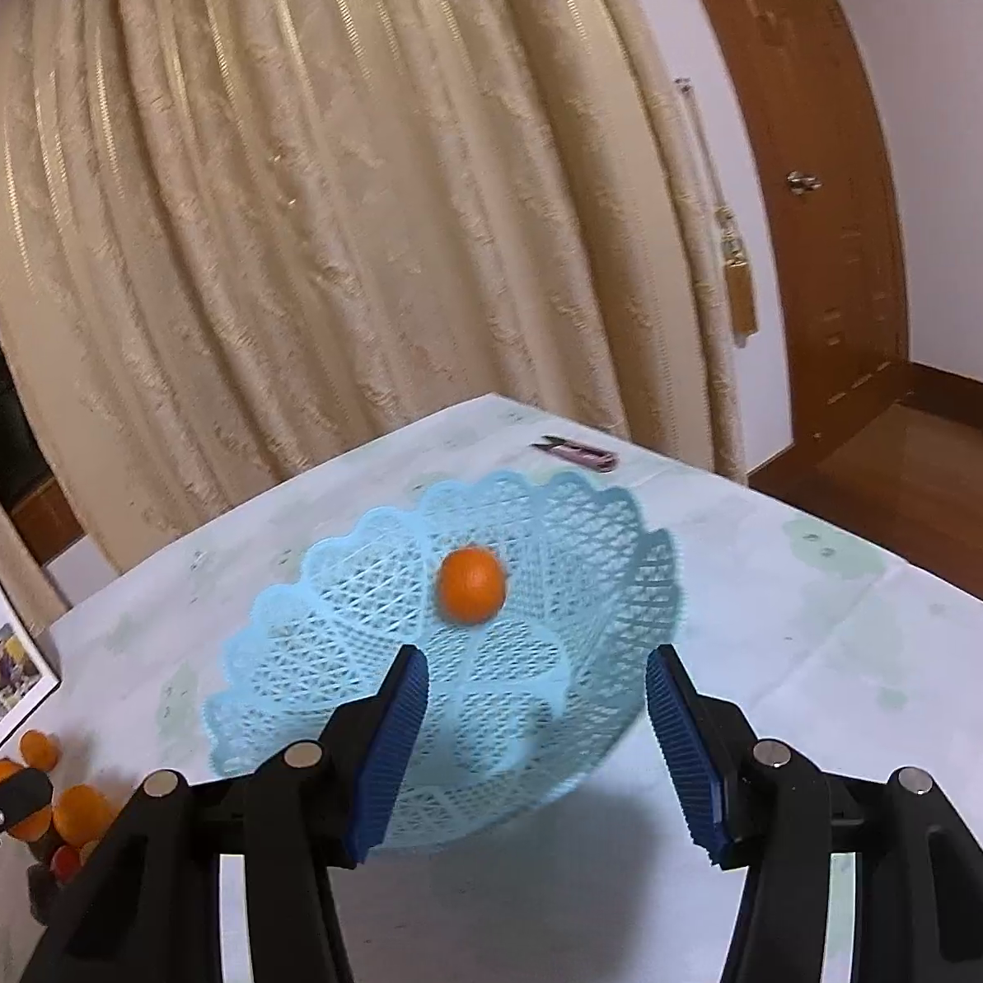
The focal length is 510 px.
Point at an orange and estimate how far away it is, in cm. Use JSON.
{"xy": [471, 575], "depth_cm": 24.8}
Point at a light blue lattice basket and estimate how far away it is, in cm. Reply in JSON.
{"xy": [535, 690], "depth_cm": 21.5}
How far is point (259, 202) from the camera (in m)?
0.544
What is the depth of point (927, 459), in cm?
143.1
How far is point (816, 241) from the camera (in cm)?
118.0
